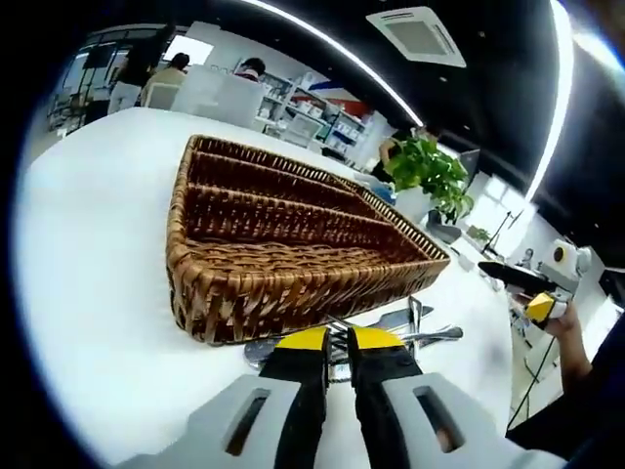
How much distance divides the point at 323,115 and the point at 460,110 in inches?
106.36

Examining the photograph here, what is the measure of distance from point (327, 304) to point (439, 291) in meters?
0.254

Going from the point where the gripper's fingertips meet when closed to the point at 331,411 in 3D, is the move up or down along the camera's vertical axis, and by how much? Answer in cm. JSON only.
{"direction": "down", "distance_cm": 4.4}

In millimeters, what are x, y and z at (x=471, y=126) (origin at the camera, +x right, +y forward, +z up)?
(2582, 2730, 2096)

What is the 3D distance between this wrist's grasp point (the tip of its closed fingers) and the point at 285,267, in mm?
57

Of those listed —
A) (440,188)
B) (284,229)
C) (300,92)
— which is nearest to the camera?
(284,229)

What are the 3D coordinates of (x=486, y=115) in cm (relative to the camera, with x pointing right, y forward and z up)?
(240.2, 205.9, 192.0)

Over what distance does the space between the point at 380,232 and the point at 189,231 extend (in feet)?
0.721

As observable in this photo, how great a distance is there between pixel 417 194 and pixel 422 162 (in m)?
0.119

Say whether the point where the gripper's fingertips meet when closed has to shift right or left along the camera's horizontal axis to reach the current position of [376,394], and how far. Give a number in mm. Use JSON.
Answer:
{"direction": "right", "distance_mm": 18}

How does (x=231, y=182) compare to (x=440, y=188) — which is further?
(x=440, y=188)

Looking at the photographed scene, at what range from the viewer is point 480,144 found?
3.038 metres

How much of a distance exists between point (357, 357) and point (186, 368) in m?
0.085

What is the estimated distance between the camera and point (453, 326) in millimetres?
214

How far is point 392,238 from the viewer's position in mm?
271

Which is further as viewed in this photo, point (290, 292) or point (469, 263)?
point (469, 263)

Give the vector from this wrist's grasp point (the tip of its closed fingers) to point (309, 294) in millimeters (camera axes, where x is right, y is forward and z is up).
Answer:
(-8, -24, 23)

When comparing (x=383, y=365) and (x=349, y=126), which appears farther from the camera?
(x=349, y=126)

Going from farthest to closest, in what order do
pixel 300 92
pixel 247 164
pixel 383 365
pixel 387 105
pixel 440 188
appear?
pixel 387 105 → pixel 300 92 → pixel 440 188 → pixel 247 164 → pixel 383 365

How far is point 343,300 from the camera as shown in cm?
12.8

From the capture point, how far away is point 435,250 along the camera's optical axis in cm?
31.1

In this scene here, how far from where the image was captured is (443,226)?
0.663 metres

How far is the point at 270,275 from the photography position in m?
0.079

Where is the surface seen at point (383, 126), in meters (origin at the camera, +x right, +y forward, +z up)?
(1.342, 4.647, 2.933)

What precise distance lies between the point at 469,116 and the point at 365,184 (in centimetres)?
330.5

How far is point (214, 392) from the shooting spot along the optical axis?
6.7 centimetres

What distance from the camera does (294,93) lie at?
328.6 centimetres
